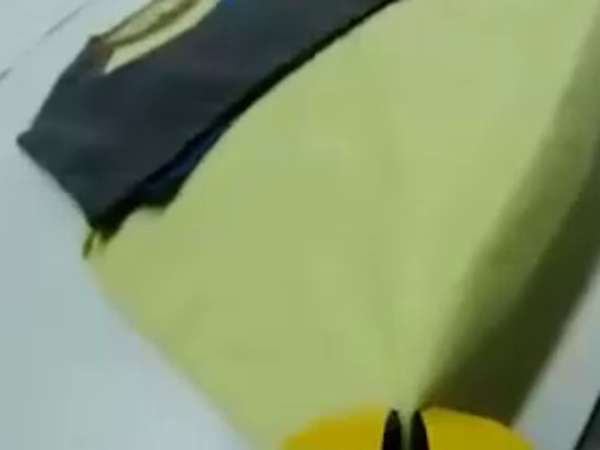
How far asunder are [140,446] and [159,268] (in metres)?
0.09

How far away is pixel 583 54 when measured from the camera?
187 mm

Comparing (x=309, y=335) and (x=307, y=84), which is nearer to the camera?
(x=309, y=335)

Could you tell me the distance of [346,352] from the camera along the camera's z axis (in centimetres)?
18.9

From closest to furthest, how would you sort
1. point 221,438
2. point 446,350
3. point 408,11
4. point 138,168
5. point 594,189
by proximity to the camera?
point 446,350 → point 221,438 → point 594,189 → point 138,168 → point 408,11

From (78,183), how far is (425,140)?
219mm

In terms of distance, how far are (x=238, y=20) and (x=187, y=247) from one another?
0.647ft

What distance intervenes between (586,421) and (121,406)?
219 mm

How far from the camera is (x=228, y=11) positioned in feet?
1.13

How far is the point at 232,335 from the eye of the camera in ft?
0.68

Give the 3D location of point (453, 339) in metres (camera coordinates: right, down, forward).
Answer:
(0.046, 0.036, 0.132)

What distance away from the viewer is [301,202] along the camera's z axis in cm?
23.5

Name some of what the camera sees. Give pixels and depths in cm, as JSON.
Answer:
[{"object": "garment", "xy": [384, 176], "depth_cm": 22.9}]

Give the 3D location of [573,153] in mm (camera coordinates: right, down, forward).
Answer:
(124, -34, 181)

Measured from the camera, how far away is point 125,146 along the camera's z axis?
0.924 ft

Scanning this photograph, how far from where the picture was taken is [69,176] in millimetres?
280

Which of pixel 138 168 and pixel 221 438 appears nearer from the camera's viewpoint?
pixel 221 438

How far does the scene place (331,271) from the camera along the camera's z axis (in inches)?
8.30
